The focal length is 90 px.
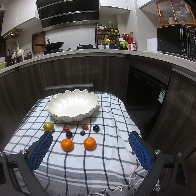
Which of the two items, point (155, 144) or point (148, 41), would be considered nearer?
point (155, 144)

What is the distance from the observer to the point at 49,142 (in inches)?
3.53

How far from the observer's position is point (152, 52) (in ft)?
1.560

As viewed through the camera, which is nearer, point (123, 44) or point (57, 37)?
point (123, 44)

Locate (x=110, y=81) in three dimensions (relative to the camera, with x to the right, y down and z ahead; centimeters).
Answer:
(14.6, -18.5, 104.3)

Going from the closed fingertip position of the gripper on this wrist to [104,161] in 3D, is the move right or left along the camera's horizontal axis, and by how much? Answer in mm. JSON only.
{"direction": "right", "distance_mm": 32}

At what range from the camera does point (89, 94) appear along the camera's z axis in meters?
0.563

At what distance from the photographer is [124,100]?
116.9 cm

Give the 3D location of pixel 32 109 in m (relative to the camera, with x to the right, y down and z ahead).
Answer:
(-0.410, 0.070, 0.480)

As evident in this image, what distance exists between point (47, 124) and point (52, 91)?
79.2cm

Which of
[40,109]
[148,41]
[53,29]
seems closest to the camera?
[40,109]

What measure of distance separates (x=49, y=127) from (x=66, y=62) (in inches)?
29.90

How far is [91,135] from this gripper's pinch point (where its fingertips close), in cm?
24.7

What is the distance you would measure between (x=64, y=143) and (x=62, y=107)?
288 millimetres

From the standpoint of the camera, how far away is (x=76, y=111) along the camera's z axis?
0.489 m

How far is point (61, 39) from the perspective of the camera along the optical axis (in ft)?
3.913

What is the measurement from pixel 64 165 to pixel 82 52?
0.913 metres

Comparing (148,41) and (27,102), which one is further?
(27,102)

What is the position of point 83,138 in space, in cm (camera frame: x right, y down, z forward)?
(-5.2, 15.8, 33.1)

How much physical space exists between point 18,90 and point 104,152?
1244 mm

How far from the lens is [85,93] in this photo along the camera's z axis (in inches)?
22.78

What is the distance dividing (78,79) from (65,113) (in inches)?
23.60

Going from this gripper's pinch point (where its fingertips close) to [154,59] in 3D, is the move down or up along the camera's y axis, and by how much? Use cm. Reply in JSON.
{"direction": "up", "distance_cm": 30.0}

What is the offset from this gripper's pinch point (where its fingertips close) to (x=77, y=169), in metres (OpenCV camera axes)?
(-0.047, 0.170, 0.088)

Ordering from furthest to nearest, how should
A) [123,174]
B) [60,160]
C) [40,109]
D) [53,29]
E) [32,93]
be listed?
[53,29] > [32,93] > [40,109] > [60,160] > [123,174]

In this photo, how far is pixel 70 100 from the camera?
0.572 m

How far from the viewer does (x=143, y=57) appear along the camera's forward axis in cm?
62.2
